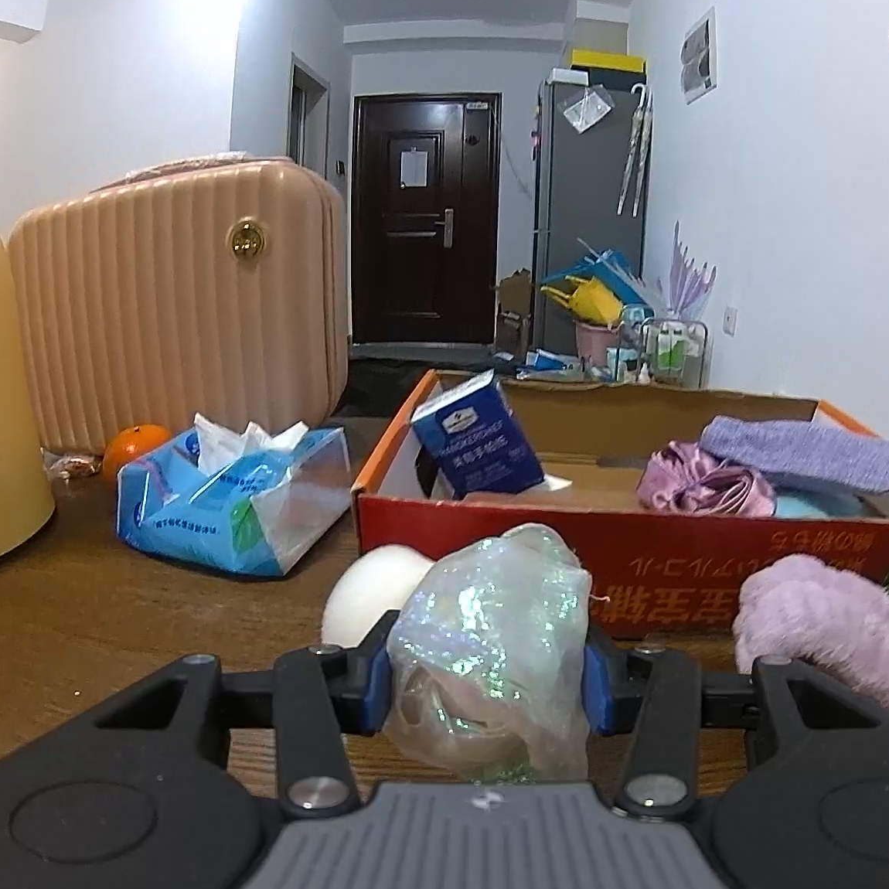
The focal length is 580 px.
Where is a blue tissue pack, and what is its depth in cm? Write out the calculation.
Position in the image: (477, 444)
Edge pixels: (447, 390), (499, 493)
Size in the image = sqrt((499 - 447)**2 + (493 - 390)**2) = 115 px
Actual size ~ 7.0 cm
Depth = focal length * actual size / size in the image = 580 * 7.0 / 115 = 35.3 cm
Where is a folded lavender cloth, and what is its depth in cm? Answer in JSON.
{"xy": [808, 450], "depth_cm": 31.0}
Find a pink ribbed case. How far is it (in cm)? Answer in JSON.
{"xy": [183, 298], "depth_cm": 37.1}
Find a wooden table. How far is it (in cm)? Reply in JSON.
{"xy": [105, 630], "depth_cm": 24.2}
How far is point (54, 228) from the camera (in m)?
0.334
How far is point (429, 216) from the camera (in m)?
4.234
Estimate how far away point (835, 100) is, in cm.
93.6
